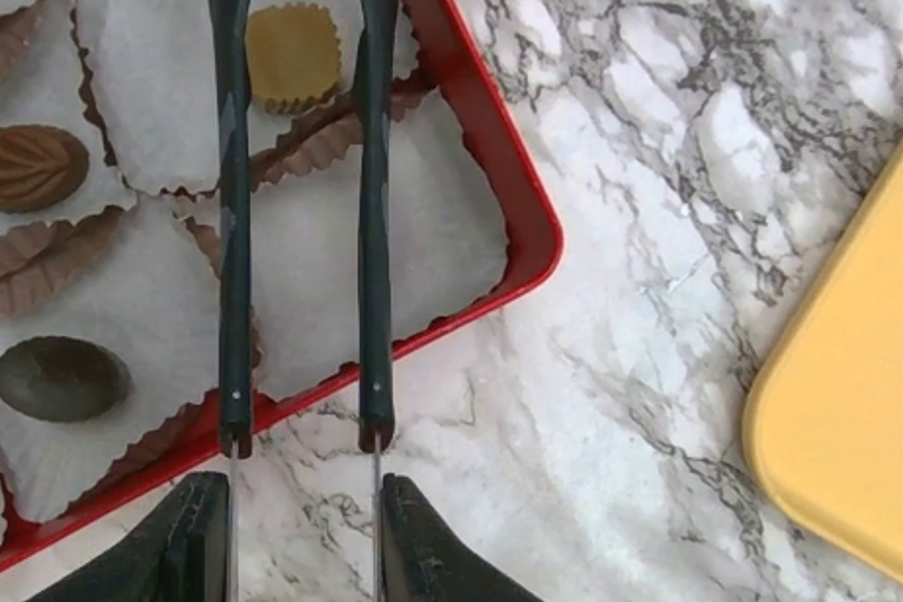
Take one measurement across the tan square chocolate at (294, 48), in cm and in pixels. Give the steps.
Physical size ≈ 2.8 cm
Edges: (294, 4), (294, 112)
Size in the image = 112 − 4 = 108 px
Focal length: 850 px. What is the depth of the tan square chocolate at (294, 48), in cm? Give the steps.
Distance = focal length × physical size ÷ size in the image = 850 × 2.8 ÷ 108 = 22.0 cm
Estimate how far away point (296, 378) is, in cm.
24.6
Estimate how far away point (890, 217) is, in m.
0.263
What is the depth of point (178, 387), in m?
0.248
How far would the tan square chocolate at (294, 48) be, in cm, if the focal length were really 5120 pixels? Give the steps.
Distance = focal length × physical size ÷ size in the image = 5120 × 2.8 ÷ 108 = 132.7 cm
